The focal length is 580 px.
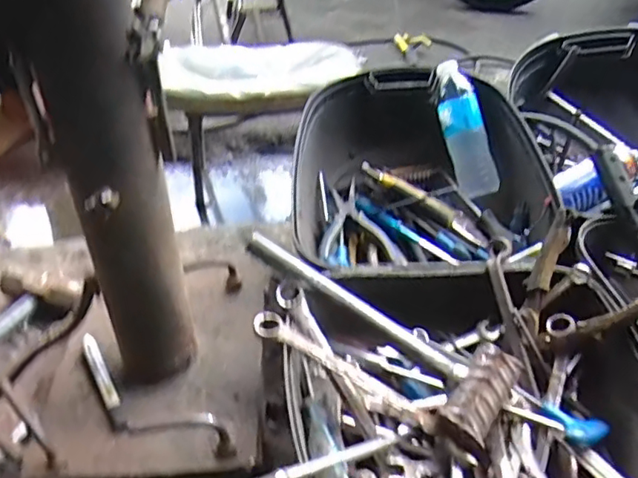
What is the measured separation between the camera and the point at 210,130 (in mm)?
1453

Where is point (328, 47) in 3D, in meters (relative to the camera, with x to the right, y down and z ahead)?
(0.019, -0.394, 1.194)

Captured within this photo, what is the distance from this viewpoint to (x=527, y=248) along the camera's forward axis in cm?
77.2

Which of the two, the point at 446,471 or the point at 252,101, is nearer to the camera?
the point at 446,471

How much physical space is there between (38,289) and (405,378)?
54.6 centimetres

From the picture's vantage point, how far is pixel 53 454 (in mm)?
588

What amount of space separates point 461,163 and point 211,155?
2.472 feet

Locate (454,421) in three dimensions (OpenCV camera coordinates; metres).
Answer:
(0.133, 0.180, 0.571)

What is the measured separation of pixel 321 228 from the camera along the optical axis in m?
0.879

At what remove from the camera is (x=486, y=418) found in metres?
0.567

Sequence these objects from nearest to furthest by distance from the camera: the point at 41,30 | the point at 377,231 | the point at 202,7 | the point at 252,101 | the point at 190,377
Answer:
the point at 41,30, the point at 190,377, the point at 377,231, the point at 252,101, the point at 202,7

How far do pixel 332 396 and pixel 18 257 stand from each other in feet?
2.231

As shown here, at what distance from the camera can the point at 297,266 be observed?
0.673 m

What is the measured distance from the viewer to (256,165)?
4.961 feet

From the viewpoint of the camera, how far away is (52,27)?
441mm

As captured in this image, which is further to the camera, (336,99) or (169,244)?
(336,99)

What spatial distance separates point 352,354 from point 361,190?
0.328m

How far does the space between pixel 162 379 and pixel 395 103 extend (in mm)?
555

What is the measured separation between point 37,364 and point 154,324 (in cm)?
25.0

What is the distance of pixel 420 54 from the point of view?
186.6cm

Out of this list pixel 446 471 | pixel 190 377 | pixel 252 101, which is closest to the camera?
pixel 446 471

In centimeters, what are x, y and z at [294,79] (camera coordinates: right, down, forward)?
(-5.0, -33.4, 120.8)
